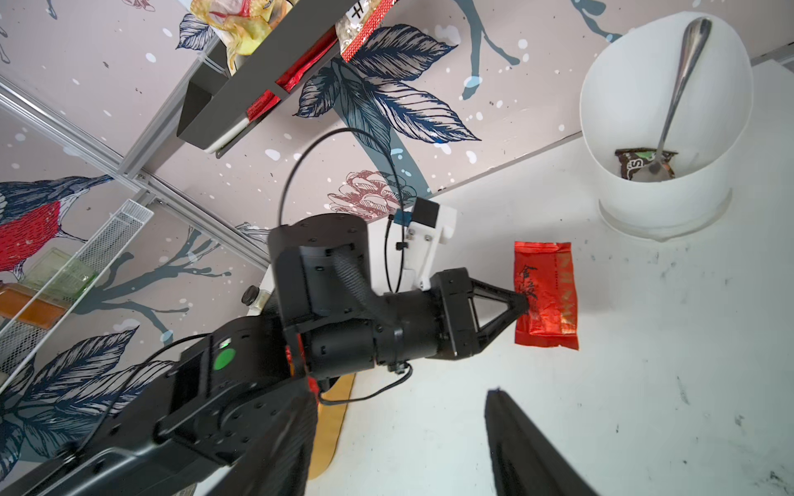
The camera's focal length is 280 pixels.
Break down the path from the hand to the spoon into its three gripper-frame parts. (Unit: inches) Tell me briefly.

Go 10.8 inches right, 3.8 inches up and 9.8 inches forward.

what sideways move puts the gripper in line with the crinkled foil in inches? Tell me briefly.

Maybe 5.6 inches right.

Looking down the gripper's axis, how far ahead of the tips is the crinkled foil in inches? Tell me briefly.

Still 6.3 inches.

